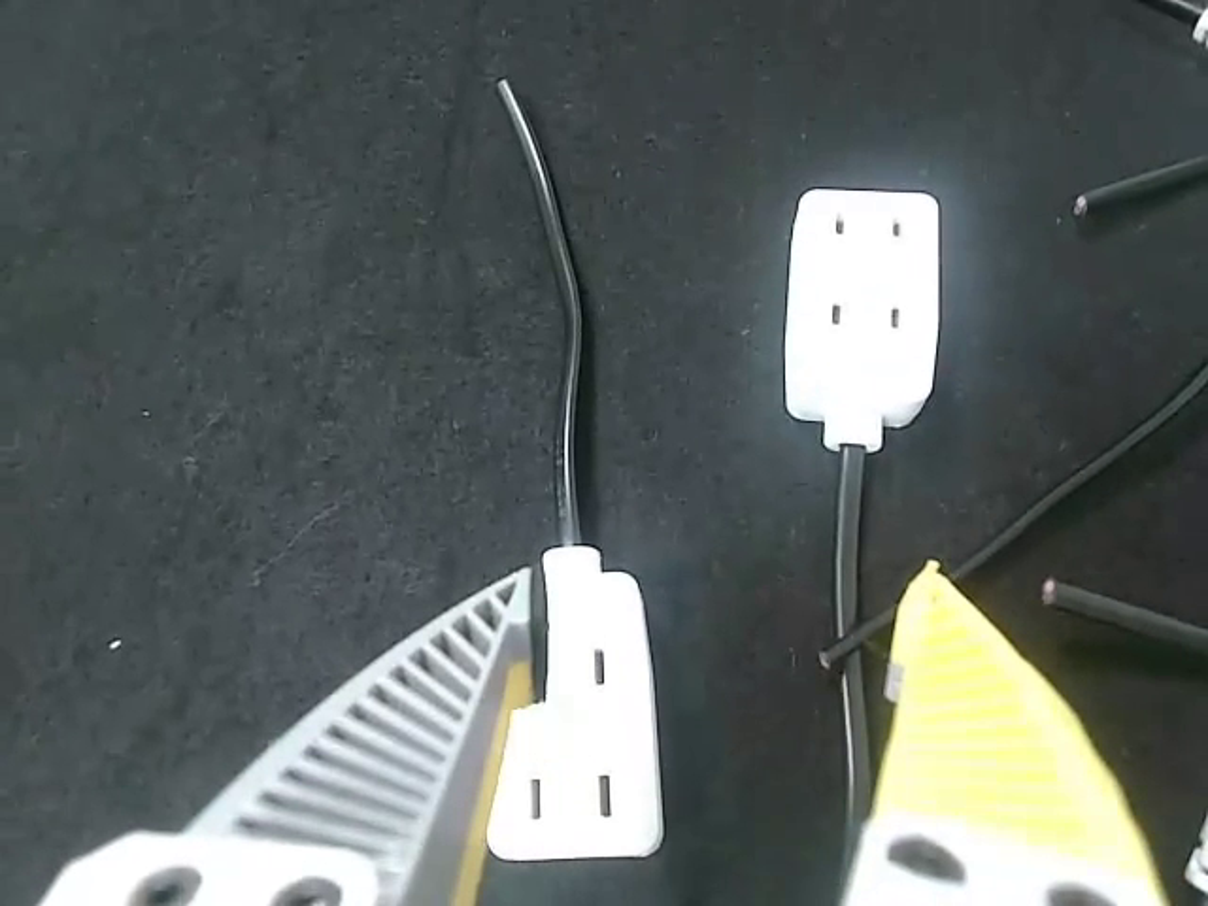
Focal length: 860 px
0.5 inches: is the white two-socket outlet near 861,325 wider than that? Write 1 for yes and 0 for no.
1

The white two-socket outlet near 861,325: how long? (Unit: inches) Leave out the unit.
2.1

Depth to the white two-socket outlet near 861,325, please. (Unit: inches) Leave out the unit.
6.9

Please report the distance between the lens and the white outlet strip near 580,791. (Unit: inches) Leave out the unit.
5.7

